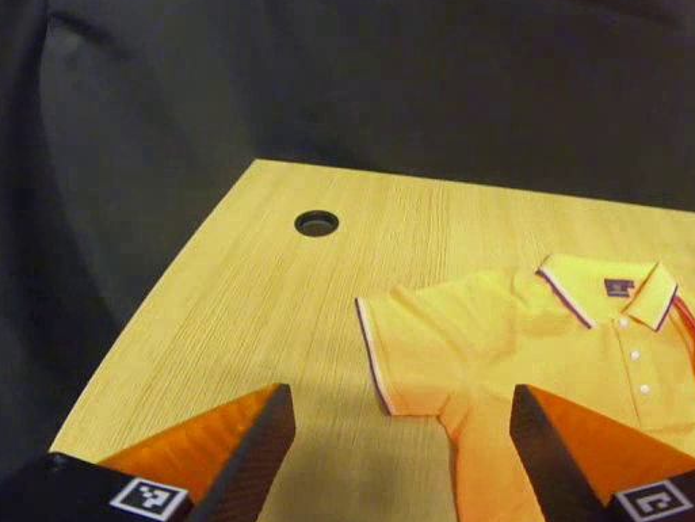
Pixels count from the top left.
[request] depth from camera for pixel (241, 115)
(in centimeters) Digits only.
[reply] 58.6
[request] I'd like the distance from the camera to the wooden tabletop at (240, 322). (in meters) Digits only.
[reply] 0.401
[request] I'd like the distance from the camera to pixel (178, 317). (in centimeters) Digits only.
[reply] 39.2
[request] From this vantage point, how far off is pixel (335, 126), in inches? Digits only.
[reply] 23.0
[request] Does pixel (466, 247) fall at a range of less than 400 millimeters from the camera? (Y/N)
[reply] N.
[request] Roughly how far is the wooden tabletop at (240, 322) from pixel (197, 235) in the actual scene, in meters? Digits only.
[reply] 0.168
